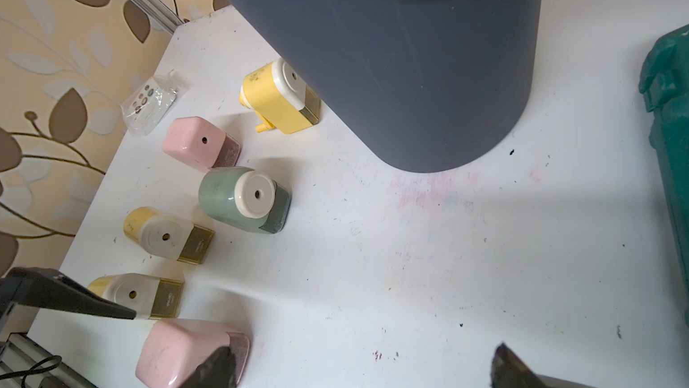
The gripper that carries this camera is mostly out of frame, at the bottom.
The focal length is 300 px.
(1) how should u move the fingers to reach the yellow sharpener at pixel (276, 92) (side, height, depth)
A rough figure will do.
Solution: Left 4 inches; up 1 inch; forward 12 inches.
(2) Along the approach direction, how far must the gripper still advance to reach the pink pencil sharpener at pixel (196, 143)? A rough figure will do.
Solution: Approximately 13 inches.
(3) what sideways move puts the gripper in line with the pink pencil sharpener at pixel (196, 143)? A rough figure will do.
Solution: Left 9 inches.
